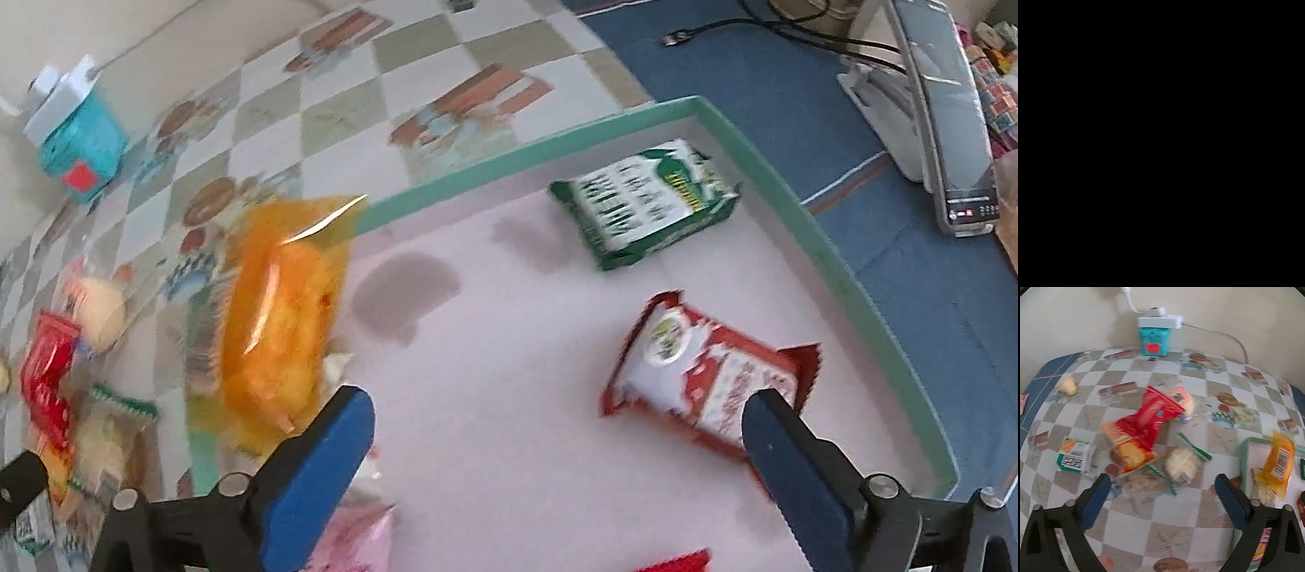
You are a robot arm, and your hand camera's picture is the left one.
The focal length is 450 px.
Measured point to point, the red-and-white packet near (707,376) and the stand near (887,119) are 25.1 centimetres apart.
The distance from the camera to the green-rimmed pink tray near (868,314) is 15.5 centimetres.
The estimated depth of the red-and-white packet near (707,376) from the camera is 14.9 centimetres.
